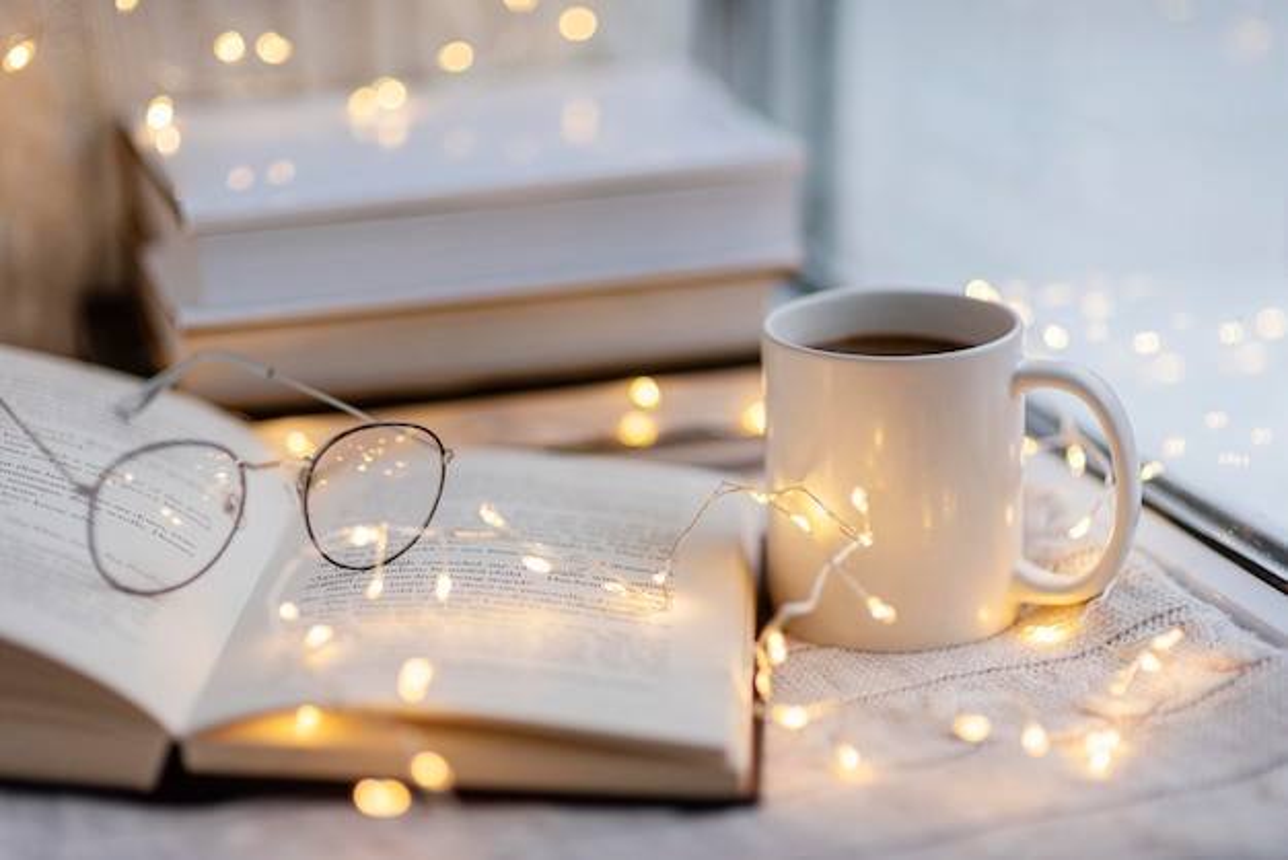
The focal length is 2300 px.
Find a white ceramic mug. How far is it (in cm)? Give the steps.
Position in the image: (918, 468)
Edge pixels: (844, 291), (984, 636)
Apparent size = √((984 − 844)² + (636 − 291)²) = 372 px
Actual size ≈ 10.8 cm
Distance from the camera = focal length × actual size ÷ apparent size = 2300 × 10.8 ÷ 372 = 66.8 cm
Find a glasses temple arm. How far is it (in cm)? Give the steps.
Position in the image: (227, 359)
Edge pixels: (122, 398), (375, 418)
Apparent size = √((375 − 122)² + (418 − 398)²) = 254 px
Actual size ≈ 8.2 cm
Distance from the camera = focal length × actual size ÷ apparent size = 2300 × 8.2 ÷ 254 = 74.3 cm
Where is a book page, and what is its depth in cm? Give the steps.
Position in the image: (521, 612)
Edge pixels: (233, 645), (752, 587)
Apparent size = √((752 − 233)² + (645 − 587)²) = 522 px
Actual size ≈ 14.7 cm
Distance from the camera = focal length × actual size ÷ apparent size = 2300 × 14.7 ÷ 522 = 64.8 cm
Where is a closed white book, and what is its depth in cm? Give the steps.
Position in the image: (468, 194)
Edge pixels: (147, 219), (801, 163)
Apparent size = √((801 − 147)² + (219 − 163)²) = 656 px
Actual size ≈ 24.1 cm
Distance from the camera = focal length × actual size ÷ apparent size = 2300 × 24.1 ÷ 656 = 84.5 cm
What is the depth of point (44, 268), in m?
0.927
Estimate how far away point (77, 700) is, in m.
0.613
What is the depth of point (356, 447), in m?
0.719
